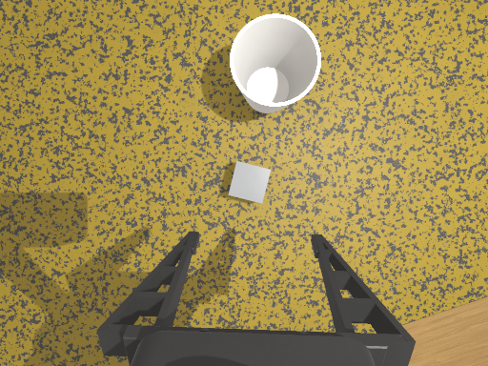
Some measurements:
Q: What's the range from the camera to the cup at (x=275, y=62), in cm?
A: Approximately 33.0 centimetres.
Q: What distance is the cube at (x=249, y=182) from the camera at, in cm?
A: Roughly 31.6 centimetres from the viewpoint.
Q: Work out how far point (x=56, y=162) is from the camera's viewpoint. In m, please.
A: 0.352 metres or so.
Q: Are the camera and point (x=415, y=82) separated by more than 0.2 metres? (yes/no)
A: Yes
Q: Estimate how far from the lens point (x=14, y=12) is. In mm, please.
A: It's about 346 millimetres away.
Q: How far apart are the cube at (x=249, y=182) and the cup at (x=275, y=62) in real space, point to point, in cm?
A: ~13.0 centimetres
